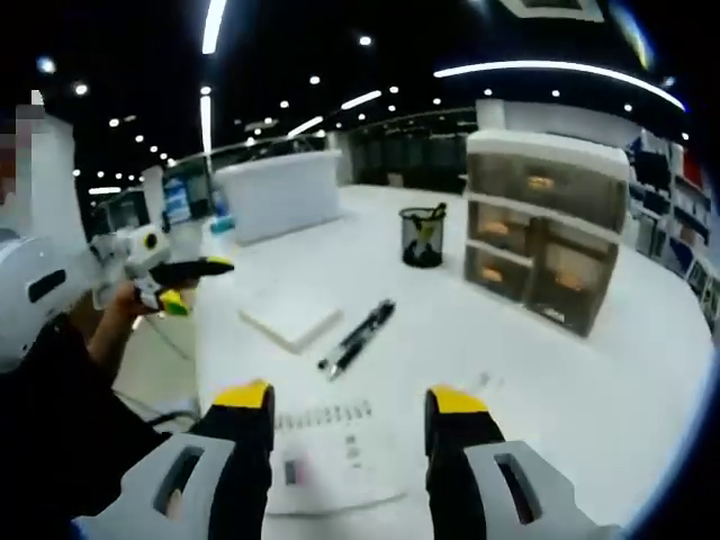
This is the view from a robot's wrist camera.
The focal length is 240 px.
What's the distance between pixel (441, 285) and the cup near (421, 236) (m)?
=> Approximately 0.10 m.
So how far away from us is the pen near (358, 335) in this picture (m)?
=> Its depth is about 0.27 m.
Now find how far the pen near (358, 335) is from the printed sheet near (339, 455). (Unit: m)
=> 0.15 m
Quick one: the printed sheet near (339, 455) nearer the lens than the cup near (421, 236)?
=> Yes.
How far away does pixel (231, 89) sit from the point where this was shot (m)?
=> I'd estimate 2.74 m.
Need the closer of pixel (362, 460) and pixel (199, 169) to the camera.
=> Pixel (362, 460) is the nearer one.
